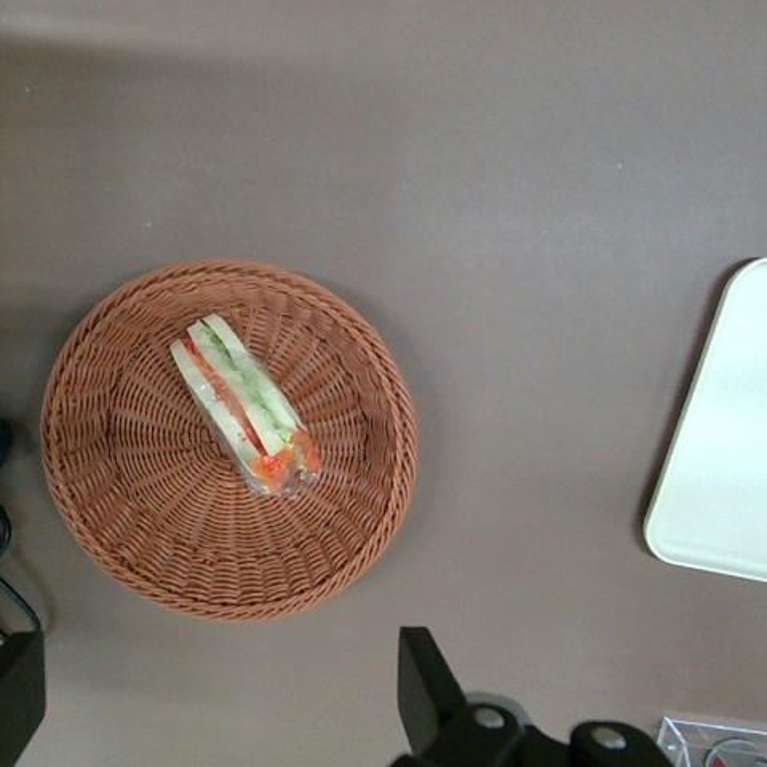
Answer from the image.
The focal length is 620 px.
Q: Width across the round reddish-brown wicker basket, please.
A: ~290 mm
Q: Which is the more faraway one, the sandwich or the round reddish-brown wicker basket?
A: the round reddish-brown wicker basket
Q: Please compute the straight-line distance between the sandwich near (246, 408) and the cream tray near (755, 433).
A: ~425 mm
